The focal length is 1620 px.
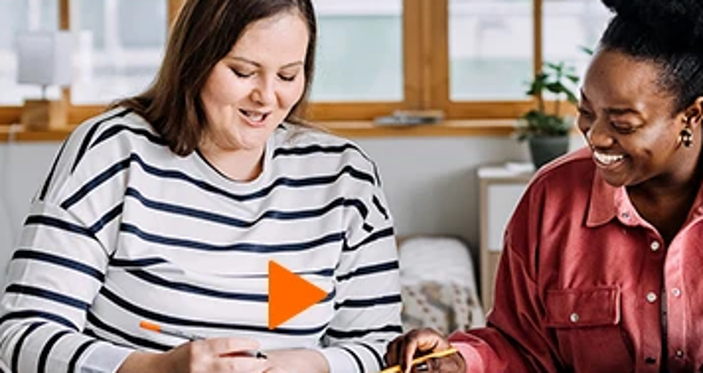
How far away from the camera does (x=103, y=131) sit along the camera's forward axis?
230 centimetres

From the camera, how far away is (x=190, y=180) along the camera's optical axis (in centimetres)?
232

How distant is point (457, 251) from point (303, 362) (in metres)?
2.77

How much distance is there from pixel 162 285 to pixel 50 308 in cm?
18

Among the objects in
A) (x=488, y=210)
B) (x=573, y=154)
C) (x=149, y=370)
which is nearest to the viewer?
(x=149, y=370)

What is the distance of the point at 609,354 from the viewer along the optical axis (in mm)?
2272

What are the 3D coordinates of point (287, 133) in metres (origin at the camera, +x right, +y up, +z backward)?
(-0.10, 0.08, -2.45)

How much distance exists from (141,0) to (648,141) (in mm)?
3357

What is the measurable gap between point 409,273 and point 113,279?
7.08 feet

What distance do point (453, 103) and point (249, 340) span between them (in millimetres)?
3179

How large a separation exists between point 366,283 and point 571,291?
0.98 feet

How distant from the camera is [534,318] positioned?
2.33m

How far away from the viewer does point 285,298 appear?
2308mm

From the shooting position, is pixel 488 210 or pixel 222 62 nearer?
pixel 222 62

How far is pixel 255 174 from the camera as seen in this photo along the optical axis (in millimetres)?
2379

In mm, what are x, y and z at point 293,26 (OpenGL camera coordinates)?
(-84, 231, -2349)

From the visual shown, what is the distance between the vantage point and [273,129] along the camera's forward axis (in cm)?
238

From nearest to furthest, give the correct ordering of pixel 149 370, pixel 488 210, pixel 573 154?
pixel 149 370
pixel 573 154
pixel 488 210

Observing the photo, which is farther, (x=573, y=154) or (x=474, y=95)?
(x=474, y=95)

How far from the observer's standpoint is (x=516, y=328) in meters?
2.33

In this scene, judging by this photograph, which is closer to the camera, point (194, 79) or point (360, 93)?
point (194, 79)

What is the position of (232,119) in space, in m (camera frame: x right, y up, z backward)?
(-0.17, 0.09, -2.30)

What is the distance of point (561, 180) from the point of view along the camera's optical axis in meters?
2.34
